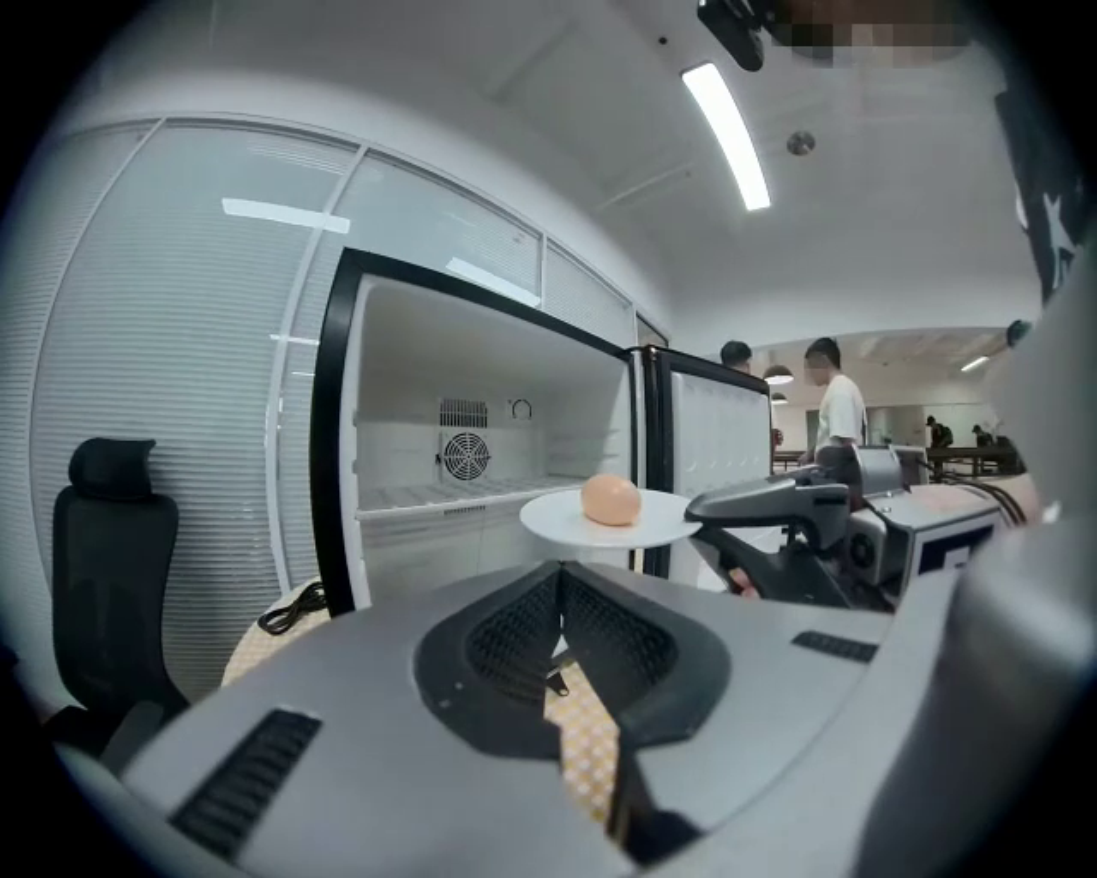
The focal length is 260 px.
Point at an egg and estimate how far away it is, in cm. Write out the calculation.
Pixel: (612, 499)
Edges: (581, 500), (640, 500)
Apparent size = 640 - 581 = 59 px
Real size ≈ 4.7 cm
Depth = focal length · real size / apparent size = 260 · 4.7 / 59 = 20.7 cm
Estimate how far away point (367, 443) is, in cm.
33.0
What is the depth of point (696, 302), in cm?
261.9
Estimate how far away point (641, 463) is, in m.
0.394
